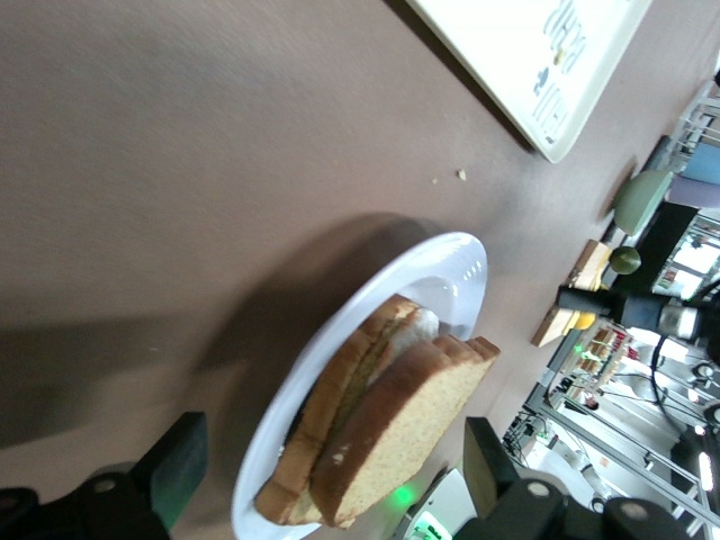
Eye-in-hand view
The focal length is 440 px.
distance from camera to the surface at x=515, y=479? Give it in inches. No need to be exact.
4 in.
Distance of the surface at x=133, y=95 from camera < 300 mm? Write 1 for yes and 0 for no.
1
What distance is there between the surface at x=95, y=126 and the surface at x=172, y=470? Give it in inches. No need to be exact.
4 in.
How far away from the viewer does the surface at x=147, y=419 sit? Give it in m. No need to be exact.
0.17 m.
